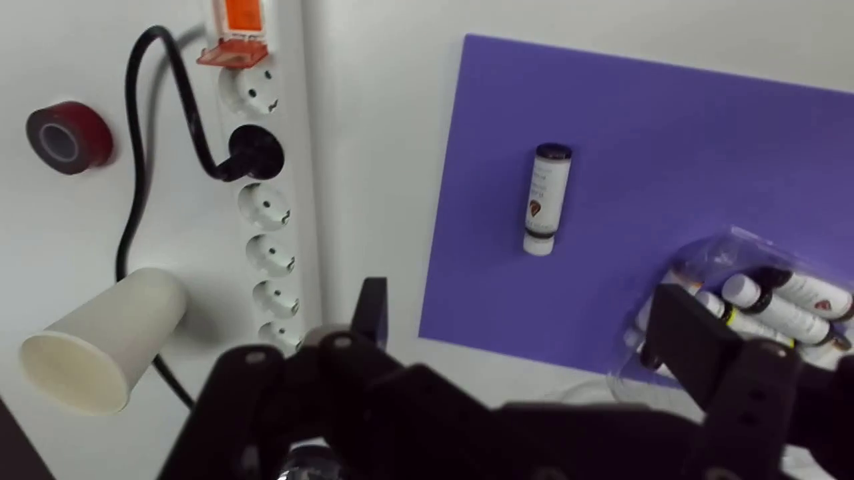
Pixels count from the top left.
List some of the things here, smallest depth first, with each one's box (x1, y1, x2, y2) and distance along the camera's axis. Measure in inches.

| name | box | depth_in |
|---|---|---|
| white bottle | [523, 143, 572, 256] | 12.8 |
| purple sheet | [420, 35, 854, 373] | 13.3 |
| white bottle | [755, 267, 854, 321] | 13.5 |
| white bottle | [722, 274, 834, 345] | 13.9 |
| clear plastic container | [607, 227, 854, 471] | 14.4 |
| red tape roll | [26, 101, 113, 175] | 14.7 |
| white power strip | [197, 0, 322, 354] | 15.0 |
| white paper cup | [20, 268, 187, 415] | 15.0 |

